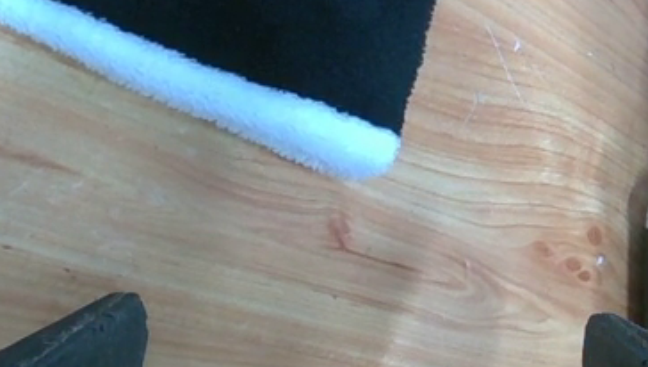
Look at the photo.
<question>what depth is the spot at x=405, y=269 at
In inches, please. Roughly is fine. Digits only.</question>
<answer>7</answer>
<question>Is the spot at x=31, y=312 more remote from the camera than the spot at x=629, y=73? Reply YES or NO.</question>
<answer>NO</answer>
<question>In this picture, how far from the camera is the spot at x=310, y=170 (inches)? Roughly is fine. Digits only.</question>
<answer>7</answer>
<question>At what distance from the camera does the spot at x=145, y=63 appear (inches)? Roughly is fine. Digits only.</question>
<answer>6</answer>
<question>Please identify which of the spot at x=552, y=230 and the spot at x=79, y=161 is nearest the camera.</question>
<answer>spot at x=79, y=161</answer>
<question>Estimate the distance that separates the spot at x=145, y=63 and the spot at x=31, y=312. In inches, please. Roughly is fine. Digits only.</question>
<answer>2</answer>
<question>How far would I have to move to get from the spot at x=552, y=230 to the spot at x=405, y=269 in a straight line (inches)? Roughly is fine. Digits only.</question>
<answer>2</answer>
